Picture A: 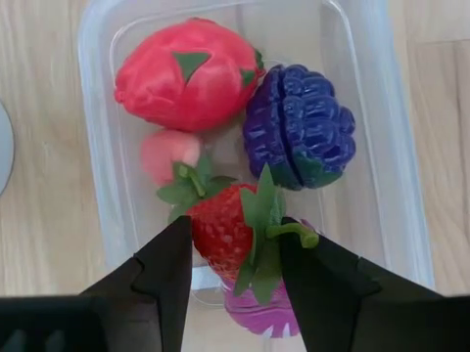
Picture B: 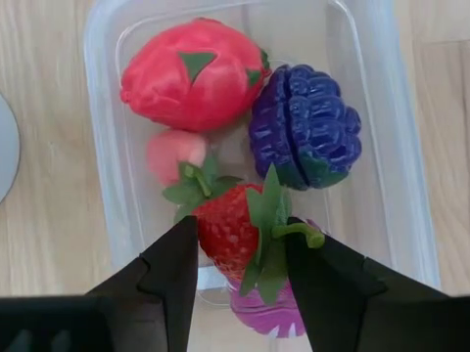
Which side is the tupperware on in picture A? right
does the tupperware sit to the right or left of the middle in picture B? right
